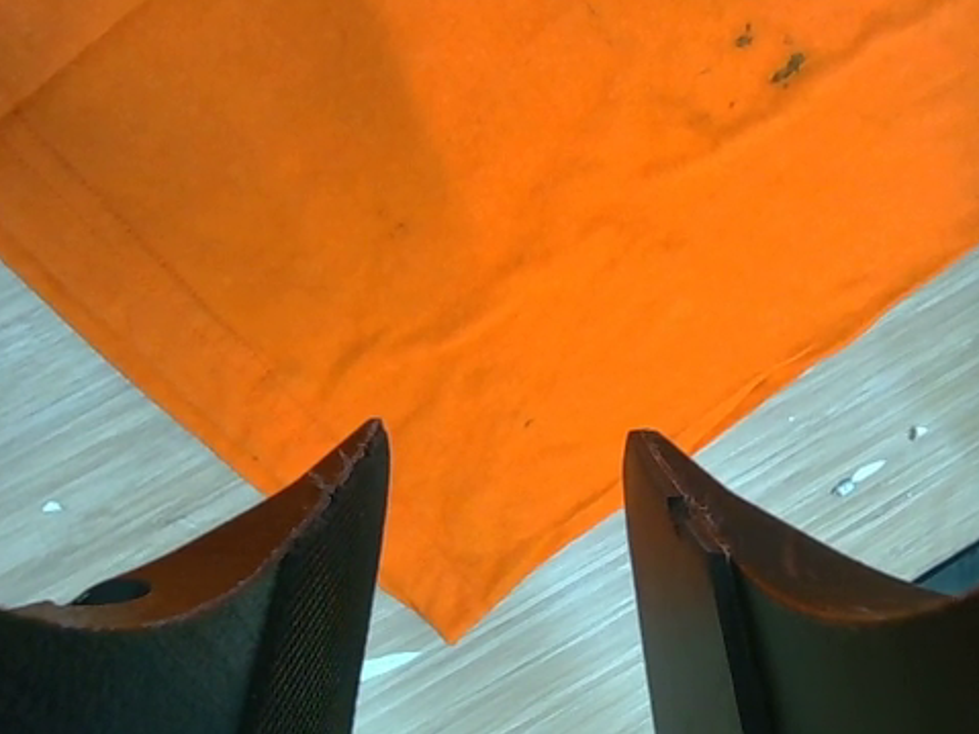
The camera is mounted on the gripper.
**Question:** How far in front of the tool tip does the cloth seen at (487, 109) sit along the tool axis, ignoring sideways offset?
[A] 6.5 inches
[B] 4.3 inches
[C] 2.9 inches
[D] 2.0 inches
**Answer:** B

